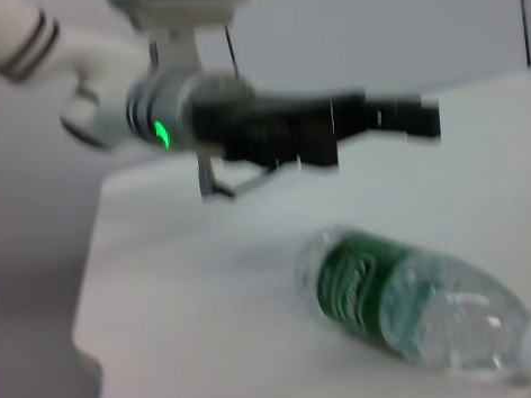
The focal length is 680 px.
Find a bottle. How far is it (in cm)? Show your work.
Location: (426, 305)
Opposite edges: (412, 362), (462, 261)
Span in pixels = √((462 − 412)² + (362 − 261)²) = 113 px
Physical span ≈ 6.0 cm
Distance = focal length × physical span / span in pixels = 680 × 6.0 / 113 = 36.1 cm
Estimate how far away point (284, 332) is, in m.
0.442
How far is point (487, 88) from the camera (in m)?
0.907
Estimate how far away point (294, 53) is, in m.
0.887
